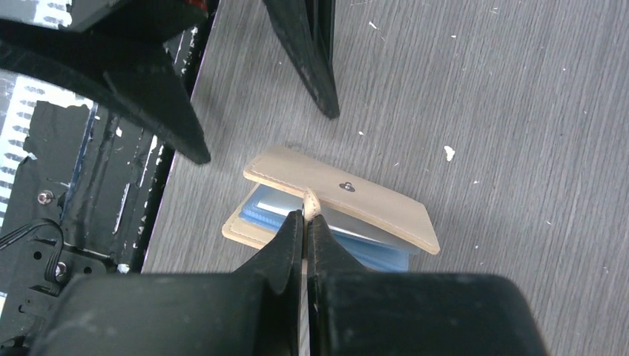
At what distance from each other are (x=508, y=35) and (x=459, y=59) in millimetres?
38

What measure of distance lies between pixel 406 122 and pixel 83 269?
0.837 feet

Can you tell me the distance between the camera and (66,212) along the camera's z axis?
23.7 cm

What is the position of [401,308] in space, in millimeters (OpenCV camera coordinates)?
(9, 13, 32)

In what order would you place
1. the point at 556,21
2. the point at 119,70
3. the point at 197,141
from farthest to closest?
the point at 556,21
the point at 197,141
the point at 119,70

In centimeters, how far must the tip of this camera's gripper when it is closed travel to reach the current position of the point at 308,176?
3.4

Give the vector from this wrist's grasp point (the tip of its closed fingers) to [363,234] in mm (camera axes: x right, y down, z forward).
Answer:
(29, 8, 10)

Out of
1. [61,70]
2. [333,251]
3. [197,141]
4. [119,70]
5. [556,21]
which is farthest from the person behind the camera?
[556,21]

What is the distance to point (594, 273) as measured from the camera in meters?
0.214

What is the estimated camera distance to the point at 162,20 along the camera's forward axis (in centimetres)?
17.0

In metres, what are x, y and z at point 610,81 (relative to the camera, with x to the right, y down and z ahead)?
(0.205, -0.068, 0.217)

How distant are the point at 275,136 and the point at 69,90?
4.78 inches

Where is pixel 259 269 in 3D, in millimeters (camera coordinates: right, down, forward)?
(-13, 22, 82)

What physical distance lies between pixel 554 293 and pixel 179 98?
278 mm

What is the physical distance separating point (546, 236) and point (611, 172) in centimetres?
6.2

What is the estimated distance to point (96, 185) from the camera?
0.239m

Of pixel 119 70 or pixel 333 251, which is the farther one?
pixel 119 70

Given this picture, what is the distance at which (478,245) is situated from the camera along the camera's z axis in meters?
0.220

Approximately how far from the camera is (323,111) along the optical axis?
0.537 ft

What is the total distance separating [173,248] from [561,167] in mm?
279

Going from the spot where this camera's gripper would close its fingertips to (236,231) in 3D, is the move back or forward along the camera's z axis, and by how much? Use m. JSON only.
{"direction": "forward", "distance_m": 0.021}

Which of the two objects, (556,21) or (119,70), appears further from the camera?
(556,21)

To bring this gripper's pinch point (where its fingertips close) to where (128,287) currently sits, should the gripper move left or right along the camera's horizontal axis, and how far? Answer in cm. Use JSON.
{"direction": "left", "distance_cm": 1.6}

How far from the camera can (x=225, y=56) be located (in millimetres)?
236

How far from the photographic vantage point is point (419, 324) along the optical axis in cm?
3.1

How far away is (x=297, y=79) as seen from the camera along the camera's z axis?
0.232 meters
